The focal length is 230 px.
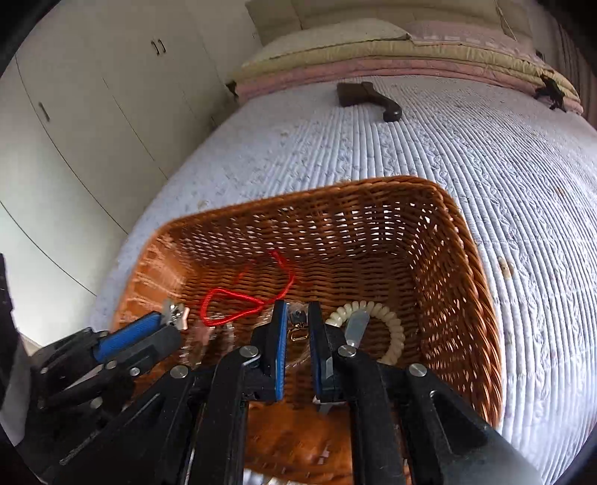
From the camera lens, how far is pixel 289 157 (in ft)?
1.15

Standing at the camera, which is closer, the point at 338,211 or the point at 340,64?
the point at 338,211

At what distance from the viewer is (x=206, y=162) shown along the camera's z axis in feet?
1.51

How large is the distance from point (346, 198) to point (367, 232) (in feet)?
0.11

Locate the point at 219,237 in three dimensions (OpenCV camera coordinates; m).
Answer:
(-0.075, -0.011, 0.212)

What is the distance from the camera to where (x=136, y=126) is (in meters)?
0.87

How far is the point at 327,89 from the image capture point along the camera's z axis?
0.60 meters

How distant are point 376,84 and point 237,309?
714 mm

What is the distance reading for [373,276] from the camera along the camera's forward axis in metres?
0.17

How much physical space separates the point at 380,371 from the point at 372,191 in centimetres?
12.6

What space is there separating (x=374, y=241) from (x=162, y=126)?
4.592 ft

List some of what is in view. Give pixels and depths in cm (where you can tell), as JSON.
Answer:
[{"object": "cream spiral hair tie", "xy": [392, 328]}, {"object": "gold hook", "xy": [297, 324]}, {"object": "brown wicker basket", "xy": [467, 290], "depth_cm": 9.5}, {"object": "dark brown wooden brush", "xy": [368, 97], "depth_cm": 43.3}, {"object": "red cord", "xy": [228, 302]}]

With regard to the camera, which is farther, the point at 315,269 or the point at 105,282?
the point at 105,282

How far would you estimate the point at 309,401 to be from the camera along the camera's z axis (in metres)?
0.13

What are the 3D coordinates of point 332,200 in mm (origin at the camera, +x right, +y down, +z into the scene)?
(26, -36, 169)

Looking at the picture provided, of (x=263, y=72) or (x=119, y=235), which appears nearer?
(x=263, y=72)

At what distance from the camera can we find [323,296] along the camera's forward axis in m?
0.17

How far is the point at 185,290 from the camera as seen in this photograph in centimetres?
22.8
